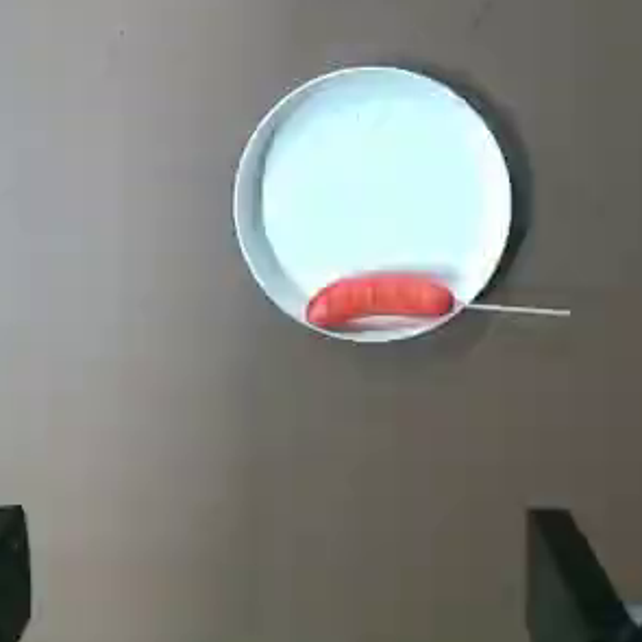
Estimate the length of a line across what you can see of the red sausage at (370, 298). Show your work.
Real size ≈ 9.2 cm
Edge pixels: (310, 305), (449, 291)
Size in pixels = √((449 - 310)² + (305 - 291)²) = 140 px
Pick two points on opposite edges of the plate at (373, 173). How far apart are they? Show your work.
Real size ≈ 18.2 cm
Edge pixels: (234, 206), (507, 175)
Size in pixels = √((507 - 234)² + (206 - 175)²) = 275 px
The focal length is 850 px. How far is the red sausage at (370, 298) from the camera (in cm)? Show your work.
Distance from the camera = focal length · real size / size in pixels = 850 · 9.2 / 140 = 55.9 cm
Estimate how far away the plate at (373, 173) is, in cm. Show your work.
Distance from the camera = focal length · real size / size in pixels = 850 · 18.2 / 275 = 56.3 cm
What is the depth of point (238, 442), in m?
0.606
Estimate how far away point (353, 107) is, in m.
0.564
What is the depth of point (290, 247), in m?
0.581
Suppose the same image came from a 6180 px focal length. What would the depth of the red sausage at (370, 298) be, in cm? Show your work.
Distance from the camera = focal length · real size / size in pixels = 6180 · 9.2 / 140 = 406.1 cm
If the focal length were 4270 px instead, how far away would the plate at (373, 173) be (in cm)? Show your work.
Distance from the camera = focal length · real size / size in pixels = 4270 · 18.2 / 275 = 282.6 cm
